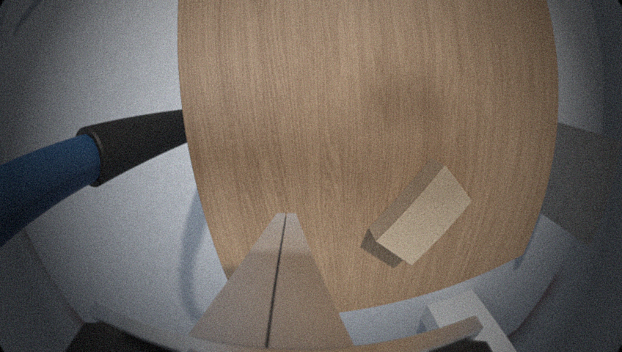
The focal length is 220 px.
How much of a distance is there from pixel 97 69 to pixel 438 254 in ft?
5.914

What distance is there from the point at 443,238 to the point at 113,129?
0.517m

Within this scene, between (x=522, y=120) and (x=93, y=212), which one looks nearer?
(x=522, y=120)

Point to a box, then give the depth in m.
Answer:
(421,213), 0.228 m

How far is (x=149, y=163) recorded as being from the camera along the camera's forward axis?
1016mm

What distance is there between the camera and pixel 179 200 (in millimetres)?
1099

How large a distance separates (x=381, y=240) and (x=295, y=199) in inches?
4.33

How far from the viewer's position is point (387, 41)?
19.5 cm

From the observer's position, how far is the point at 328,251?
10.85 inches

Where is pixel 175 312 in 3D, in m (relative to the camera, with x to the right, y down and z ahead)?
(-1.215, 1.221, 1.448)

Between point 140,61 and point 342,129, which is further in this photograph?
point 140,61

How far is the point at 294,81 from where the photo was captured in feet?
0.678

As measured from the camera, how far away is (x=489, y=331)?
1067 mm

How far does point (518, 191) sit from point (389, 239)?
0.289 m

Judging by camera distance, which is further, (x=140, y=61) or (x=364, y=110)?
(x=140, y=61)

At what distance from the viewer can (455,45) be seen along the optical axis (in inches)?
7.67

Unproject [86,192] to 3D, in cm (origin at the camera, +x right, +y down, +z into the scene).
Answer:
(-169.6, 12.5, 104.2)

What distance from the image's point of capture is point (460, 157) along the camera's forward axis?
24.3 centimetres
